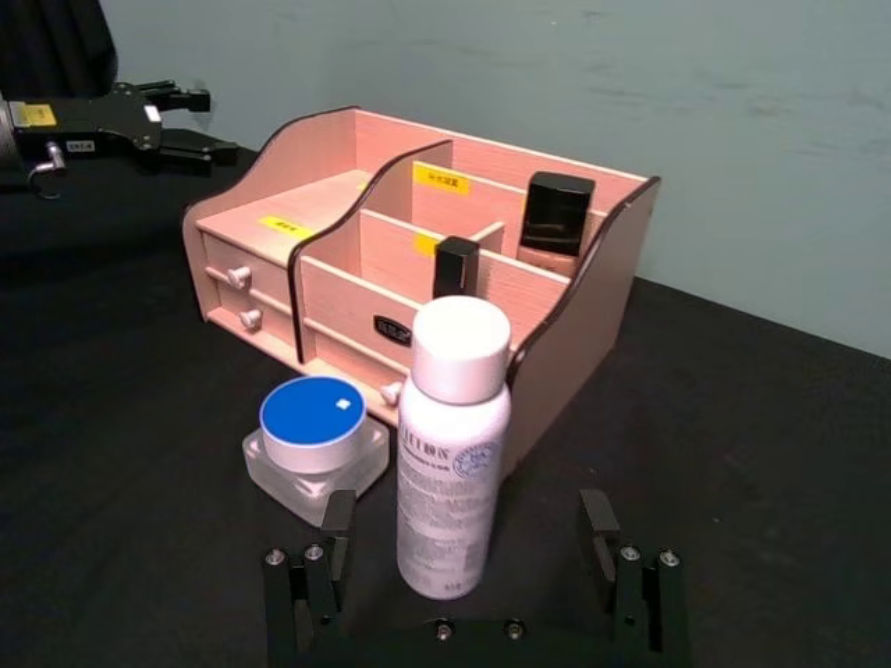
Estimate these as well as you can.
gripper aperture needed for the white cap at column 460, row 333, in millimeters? 33 millimeters
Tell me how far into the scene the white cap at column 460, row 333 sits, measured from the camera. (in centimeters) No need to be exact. 19 centimeters
